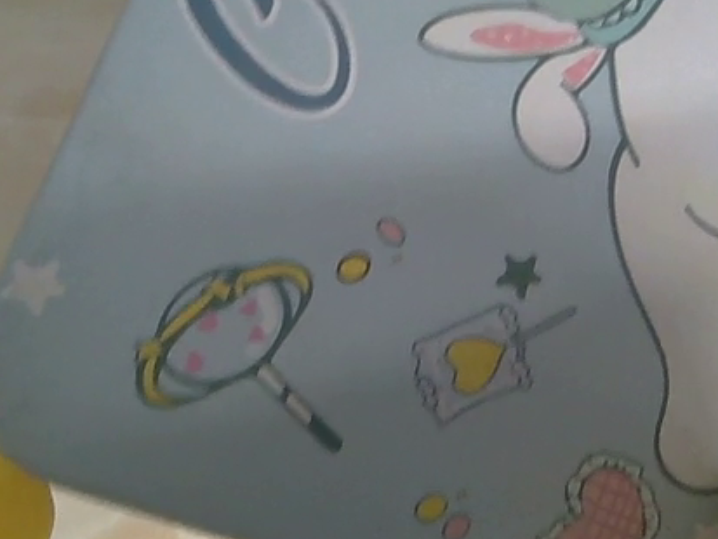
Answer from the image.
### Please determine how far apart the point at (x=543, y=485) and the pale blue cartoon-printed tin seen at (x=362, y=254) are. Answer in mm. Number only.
38

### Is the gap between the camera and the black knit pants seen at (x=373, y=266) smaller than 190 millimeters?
No black knit pants visible.

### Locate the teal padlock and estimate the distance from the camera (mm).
Can't see any teal padlock.

